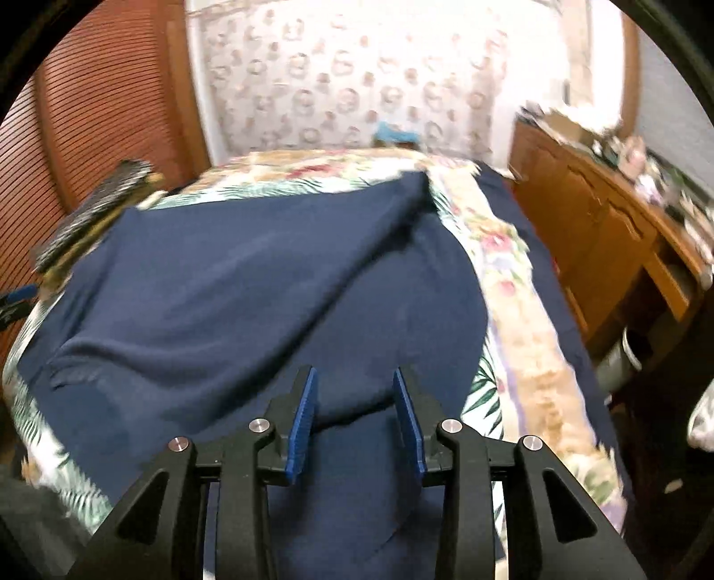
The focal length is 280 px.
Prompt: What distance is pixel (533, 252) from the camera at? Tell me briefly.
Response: That's 699 mm.

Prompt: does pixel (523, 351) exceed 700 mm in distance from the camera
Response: No

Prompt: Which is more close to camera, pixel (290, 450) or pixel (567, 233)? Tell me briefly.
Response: Looks like pixel (290, 450).

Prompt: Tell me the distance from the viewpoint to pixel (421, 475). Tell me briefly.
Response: Maybe 62 mm.

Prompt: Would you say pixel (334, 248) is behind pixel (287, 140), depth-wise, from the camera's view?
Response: No

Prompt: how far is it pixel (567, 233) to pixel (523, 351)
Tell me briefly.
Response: Roughly 1032 mm.

